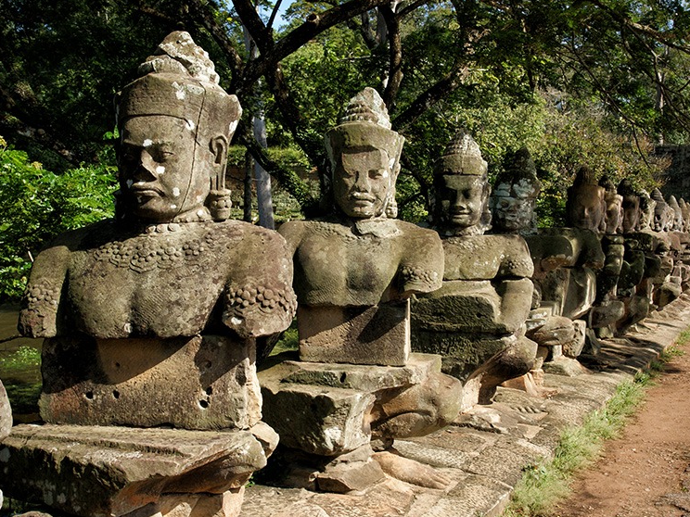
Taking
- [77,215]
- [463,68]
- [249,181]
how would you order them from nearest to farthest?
[77,215] < [463,68] < [249,181]

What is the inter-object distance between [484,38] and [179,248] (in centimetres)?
708

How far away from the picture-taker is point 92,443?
3181 mm

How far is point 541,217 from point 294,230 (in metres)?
10.5

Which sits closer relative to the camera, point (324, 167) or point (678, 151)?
point (324, 167)

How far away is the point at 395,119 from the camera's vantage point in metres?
10.4

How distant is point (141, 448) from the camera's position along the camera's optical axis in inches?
122

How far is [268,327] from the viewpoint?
3256 mm

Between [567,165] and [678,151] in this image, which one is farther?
[678,151]

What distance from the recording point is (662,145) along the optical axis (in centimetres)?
3595

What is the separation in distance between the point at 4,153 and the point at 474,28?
614 cm

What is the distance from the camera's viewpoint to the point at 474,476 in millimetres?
5318

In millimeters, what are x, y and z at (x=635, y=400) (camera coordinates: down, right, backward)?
(1538, 3142, -8836)

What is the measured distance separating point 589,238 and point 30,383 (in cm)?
624

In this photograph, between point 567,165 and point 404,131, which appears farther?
point 567,165

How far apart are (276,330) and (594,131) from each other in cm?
1735

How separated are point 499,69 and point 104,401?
24.2ft

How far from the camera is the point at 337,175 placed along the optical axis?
4698mm

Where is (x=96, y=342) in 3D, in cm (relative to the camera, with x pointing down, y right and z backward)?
(36, -106, -349)

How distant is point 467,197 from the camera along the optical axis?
19.4ft

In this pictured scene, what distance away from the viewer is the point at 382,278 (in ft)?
15.0

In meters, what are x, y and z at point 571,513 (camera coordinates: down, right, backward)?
(1.66, 1.47, -5.32)

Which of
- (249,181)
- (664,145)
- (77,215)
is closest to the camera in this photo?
(77,215)
